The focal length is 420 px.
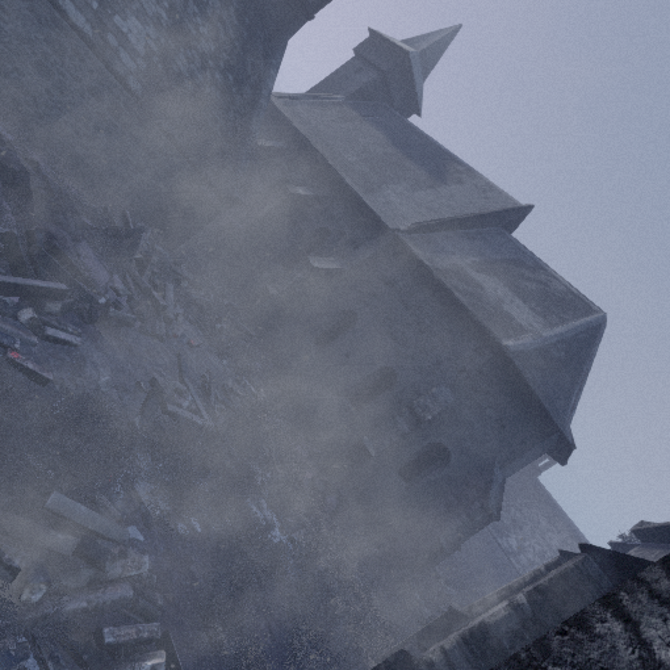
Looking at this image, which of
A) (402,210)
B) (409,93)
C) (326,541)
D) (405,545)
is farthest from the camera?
(409,93)

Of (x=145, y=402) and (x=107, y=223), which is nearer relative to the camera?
(x=145, y=402)

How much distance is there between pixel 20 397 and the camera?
4.97m

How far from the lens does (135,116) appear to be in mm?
11358

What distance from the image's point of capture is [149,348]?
359 inches

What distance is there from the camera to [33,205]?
774cm

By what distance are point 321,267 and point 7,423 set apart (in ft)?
39.6

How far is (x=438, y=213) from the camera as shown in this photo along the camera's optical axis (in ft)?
58.3

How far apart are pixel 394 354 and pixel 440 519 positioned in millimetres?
5486

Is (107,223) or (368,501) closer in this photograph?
(107,223)

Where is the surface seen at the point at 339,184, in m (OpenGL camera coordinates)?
(0.20, 6.71, -18.65)

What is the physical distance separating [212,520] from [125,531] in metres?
2.45

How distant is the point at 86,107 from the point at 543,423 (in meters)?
16.1

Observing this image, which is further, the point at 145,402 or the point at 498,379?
the point at 498,379

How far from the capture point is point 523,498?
3834 centimetres

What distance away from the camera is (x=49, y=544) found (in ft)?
13.2

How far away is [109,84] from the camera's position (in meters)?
10.6

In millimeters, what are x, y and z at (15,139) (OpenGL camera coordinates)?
(-6865, 4190, -8779)

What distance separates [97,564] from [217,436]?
190 inches

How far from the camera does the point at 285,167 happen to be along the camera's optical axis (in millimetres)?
20475

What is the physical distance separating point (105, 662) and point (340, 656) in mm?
4600

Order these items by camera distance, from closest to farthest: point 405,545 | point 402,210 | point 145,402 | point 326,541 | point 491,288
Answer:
1. point 145,402
2. point 326,541
3. point 405,545
4. point 491,288
5. point 402,210

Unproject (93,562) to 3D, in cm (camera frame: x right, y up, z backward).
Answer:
(-248, -234, -429)
